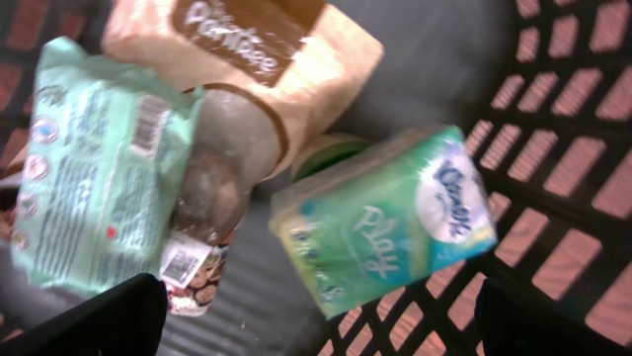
The barcode at pixel (x=154, y=107) vs the mint green packet at pixel (x=115, y=120): which one is larger in actual size? Answer: the mint green packet
What should the robot do to move the barcode at pixel (x=154, y=107) to where the mint green packet at pixel (x=115, y=120) is? Give the distances along the camera's left/right, up/down and forward/back. (in centimeters) Roughly is fine. Answer: left by 2 centimeters / down by 1 centimeter / forward by 0 centimeters
